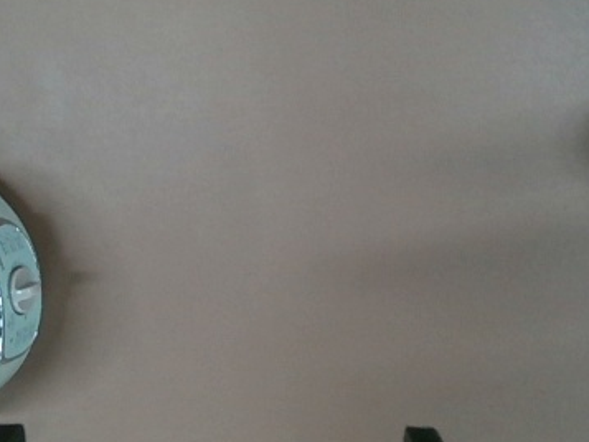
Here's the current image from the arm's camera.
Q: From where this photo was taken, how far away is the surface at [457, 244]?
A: 61.1 cm
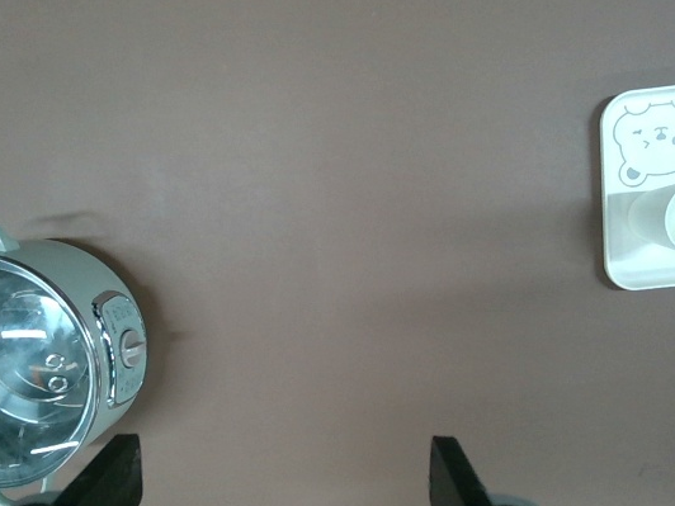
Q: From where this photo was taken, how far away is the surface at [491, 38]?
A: 56.2 cm
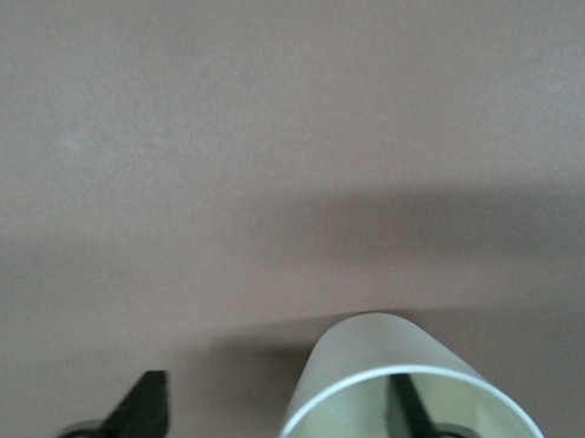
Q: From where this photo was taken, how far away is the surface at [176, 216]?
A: 19.4 cm
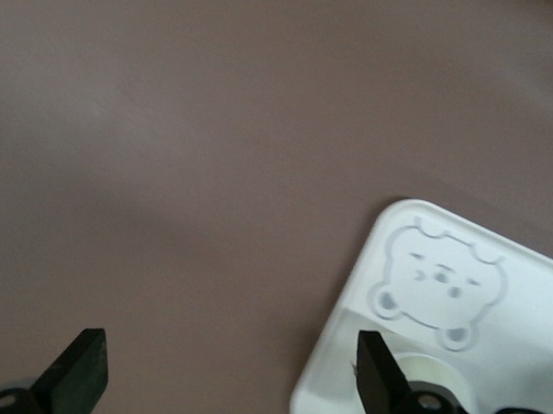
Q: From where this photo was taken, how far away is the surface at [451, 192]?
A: 36.6 cm
